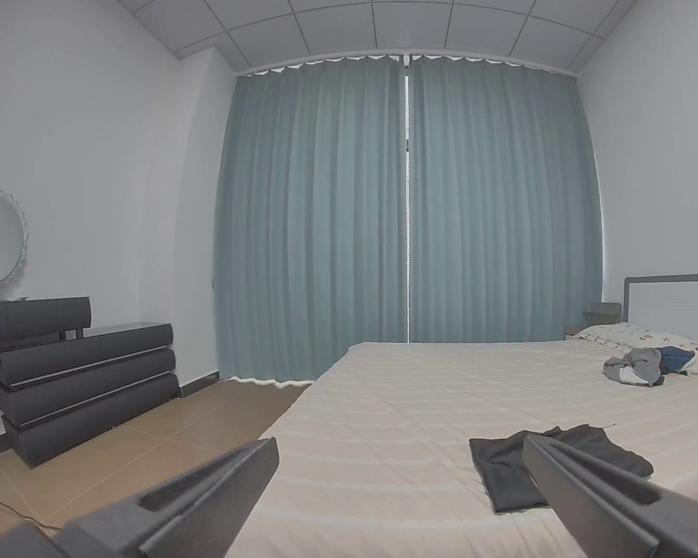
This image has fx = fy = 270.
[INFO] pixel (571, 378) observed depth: 0.74m
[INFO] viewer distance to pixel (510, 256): 1.83m
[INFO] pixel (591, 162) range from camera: 1.70m
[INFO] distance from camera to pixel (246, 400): 1.78m
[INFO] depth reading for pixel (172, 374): 1.76m
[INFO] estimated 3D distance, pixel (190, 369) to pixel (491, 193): 2.71m
